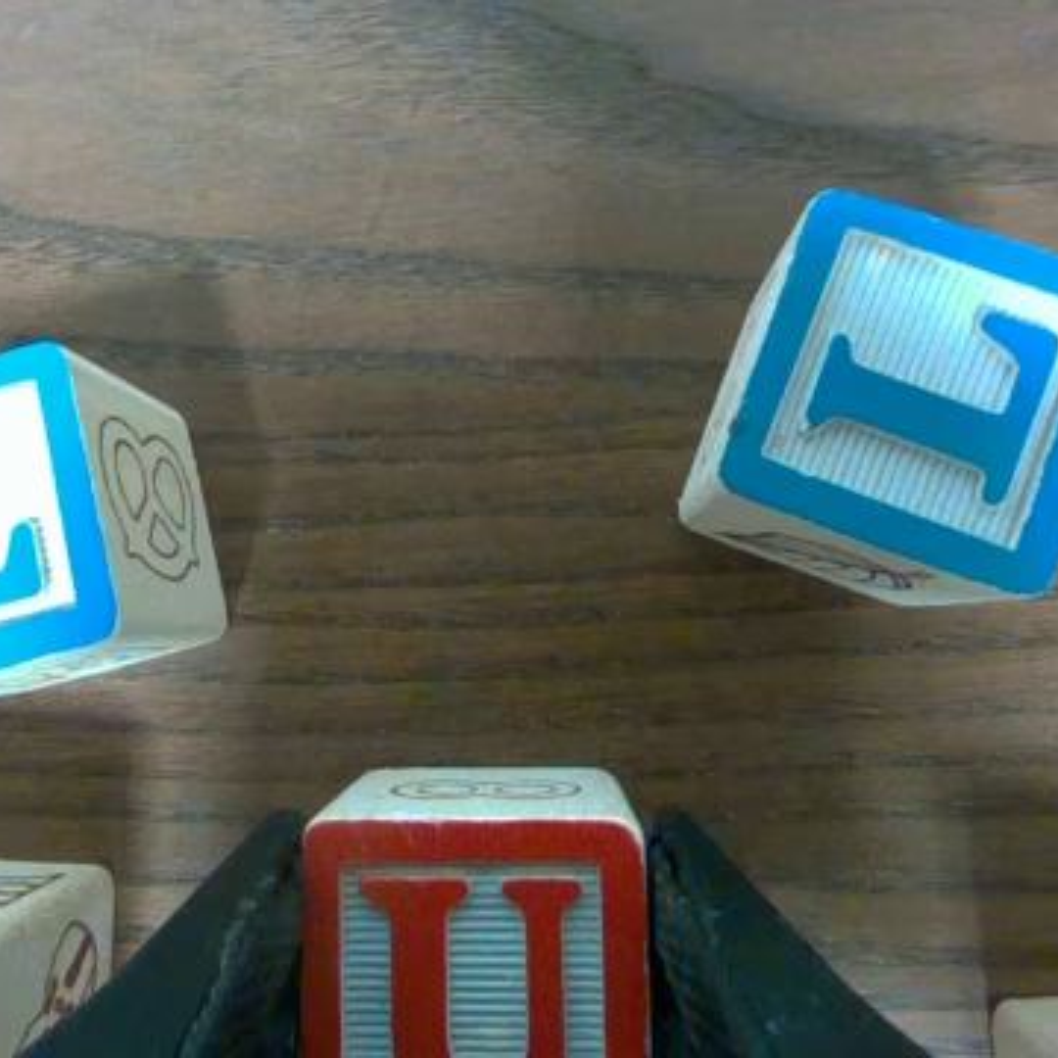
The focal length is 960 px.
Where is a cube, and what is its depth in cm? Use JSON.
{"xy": [471, 862], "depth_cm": 7.8}
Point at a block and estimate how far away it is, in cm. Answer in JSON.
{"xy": [7, 545], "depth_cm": 9.0}
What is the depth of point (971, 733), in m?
0.108
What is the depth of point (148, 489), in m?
0.102
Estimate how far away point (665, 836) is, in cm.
8.6
